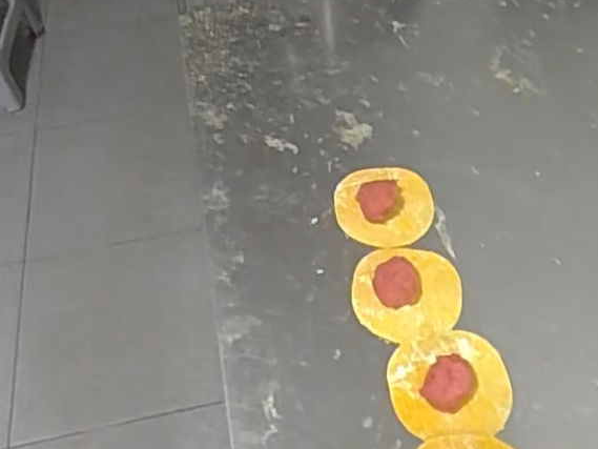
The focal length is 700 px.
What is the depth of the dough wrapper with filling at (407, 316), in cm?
53.7
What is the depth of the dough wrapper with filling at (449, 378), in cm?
48.4
